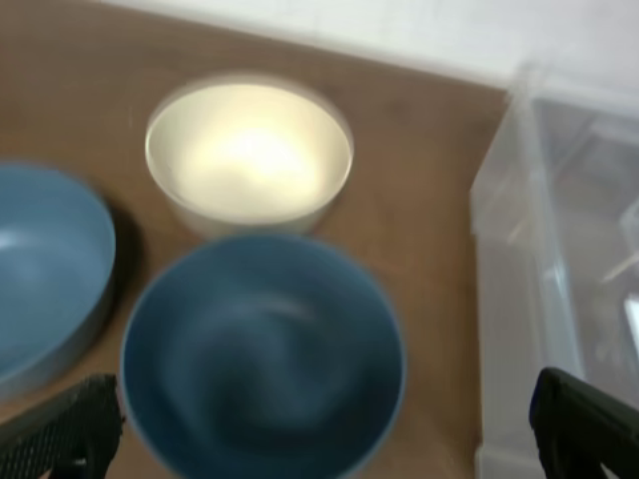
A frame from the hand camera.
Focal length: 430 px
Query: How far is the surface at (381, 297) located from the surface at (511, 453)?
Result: 13 cm.
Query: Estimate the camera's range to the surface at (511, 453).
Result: 28 cm.
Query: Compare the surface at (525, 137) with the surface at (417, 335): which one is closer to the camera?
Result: The surface at (525, 137).
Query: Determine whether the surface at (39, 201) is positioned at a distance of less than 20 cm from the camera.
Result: No.
